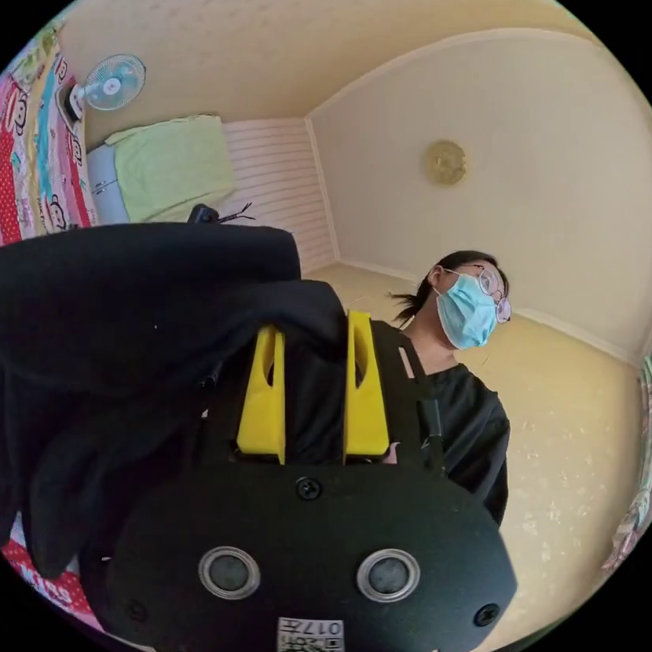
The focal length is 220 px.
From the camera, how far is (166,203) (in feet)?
5.460

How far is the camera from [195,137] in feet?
5.002

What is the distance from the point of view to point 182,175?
1.636 m

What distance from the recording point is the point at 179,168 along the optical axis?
1578mm

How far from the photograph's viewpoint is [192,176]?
1.707 metres

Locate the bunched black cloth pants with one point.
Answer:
(96,324)

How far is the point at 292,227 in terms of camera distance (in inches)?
113.38

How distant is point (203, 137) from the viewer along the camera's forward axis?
1577 millimetres
